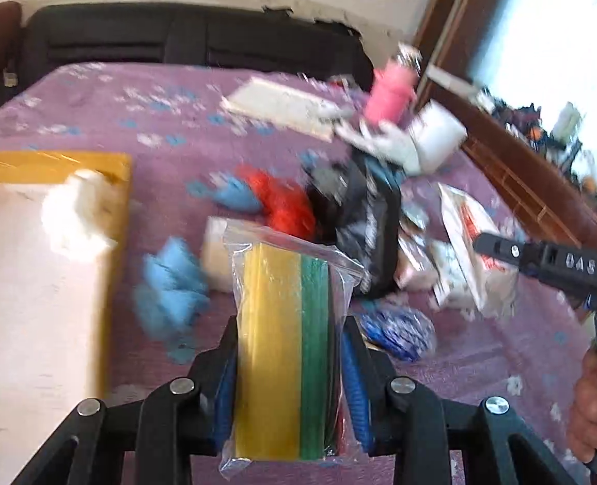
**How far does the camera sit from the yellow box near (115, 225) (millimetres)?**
197 mm

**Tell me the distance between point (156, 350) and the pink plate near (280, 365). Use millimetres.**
I don't see a pink plate.

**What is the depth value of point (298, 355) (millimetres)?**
101 mm

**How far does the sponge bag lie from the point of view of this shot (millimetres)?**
100 mm

